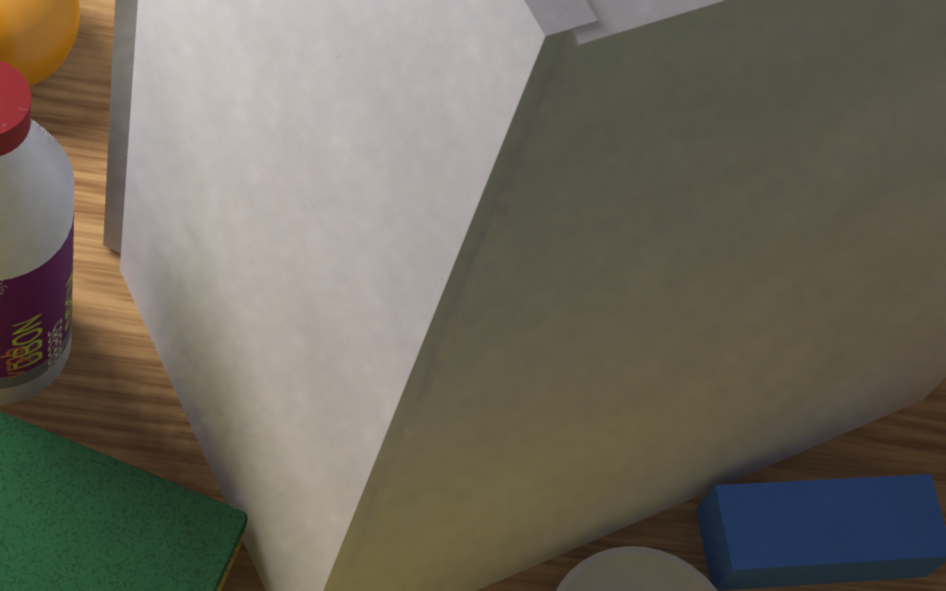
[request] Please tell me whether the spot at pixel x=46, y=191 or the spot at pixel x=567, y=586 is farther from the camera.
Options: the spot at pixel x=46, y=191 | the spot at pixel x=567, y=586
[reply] the spot at pixel x=567, y=586
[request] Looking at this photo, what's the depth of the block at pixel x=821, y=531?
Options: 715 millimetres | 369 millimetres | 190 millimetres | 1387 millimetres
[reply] 715 millimetres
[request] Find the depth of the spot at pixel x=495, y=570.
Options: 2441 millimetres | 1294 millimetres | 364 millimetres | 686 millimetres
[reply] 686 millimetres
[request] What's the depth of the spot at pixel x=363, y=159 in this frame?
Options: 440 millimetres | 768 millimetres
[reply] 440 millimetres
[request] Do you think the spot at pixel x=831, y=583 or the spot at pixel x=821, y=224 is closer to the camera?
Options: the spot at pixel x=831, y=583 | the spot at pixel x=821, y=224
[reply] the spot at pixel x=821, y=224
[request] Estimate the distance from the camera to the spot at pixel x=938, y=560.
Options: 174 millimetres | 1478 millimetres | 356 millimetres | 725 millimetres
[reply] 725 millimetres
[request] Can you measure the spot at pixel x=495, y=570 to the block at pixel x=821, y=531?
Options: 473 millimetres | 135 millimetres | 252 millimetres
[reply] 135 millimetres
